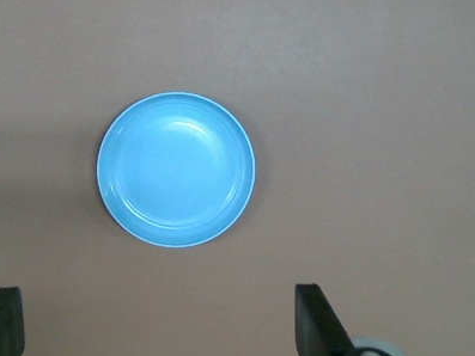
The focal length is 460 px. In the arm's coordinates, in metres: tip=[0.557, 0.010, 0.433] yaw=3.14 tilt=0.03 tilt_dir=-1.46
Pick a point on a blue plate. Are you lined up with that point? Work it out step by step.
Blue plate: at (176, 160)
Where the gripper would land: (180, 141)
Error right in the picture ≈ -0.006 m
Error up in the picture ≈ -0.024 m
Picture right, in the arm's axes = (cos(yaw), sin(yaw)) = (cos(3.14), sin(3.14)) = (-1.000, 0.002)
Picture up, in the arm's axes = (-sin(yaw), cos(yaw)) = (-0.002, -1.000)
Move = error right * picture right + error up * picture up = -0.006 * (-1.000, 0.002) + (-0.024) * (-0.002, -1.000) = (0.006, 0.024) m
Goal = tip + move = (0.557, 0.010) + (0.006, 0.024) = (0.563, 0.034) m
Length of the move = sqrt(0.006^2 + 0.024^2) = 0.025 m
Lined up (within 0.02 m)? 0.025 >= 0.02, so no
